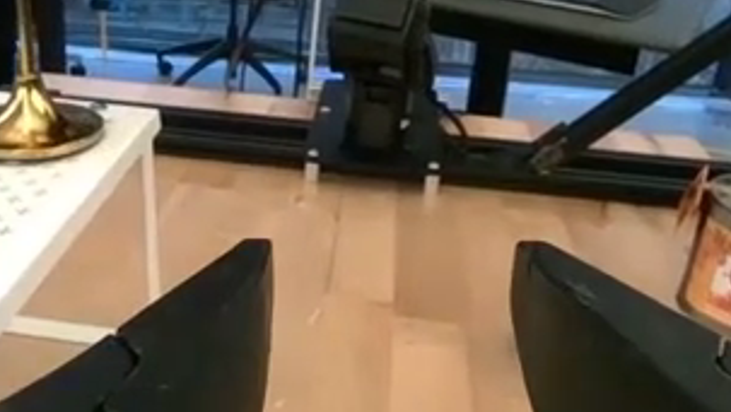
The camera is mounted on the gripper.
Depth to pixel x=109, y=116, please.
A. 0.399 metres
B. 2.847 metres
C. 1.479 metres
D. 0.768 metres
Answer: A. 0.399 metres
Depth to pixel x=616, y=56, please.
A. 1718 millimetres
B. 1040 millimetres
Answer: B. 1040 millimetres
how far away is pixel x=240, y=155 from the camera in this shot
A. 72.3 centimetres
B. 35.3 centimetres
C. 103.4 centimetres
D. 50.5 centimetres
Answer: A. 72.3 centimetres
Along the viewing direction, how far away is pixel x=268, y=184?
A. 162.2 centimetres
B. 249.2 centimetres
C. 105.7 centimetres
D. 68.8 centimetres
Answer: D. 68.8 centimetres
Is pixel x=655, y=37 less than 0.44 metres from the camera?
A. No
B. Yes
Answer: A. No
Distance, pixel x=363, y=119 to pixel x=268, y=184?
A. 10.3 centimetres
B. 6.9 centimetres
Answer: A. 10.3 centimetres
